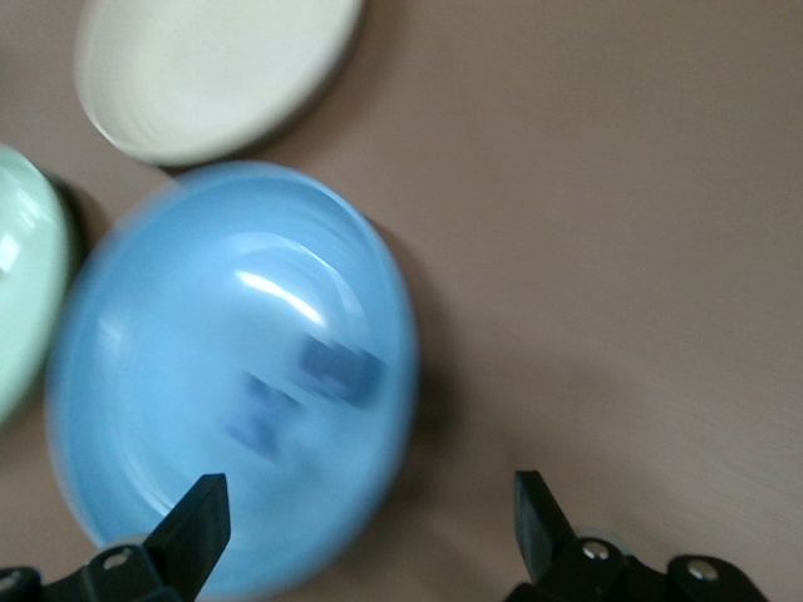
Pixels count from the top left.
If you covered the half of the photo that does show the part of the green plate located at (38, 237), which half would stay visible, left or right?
Right
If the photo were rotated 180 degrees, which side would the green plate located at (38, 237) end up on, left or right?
Right
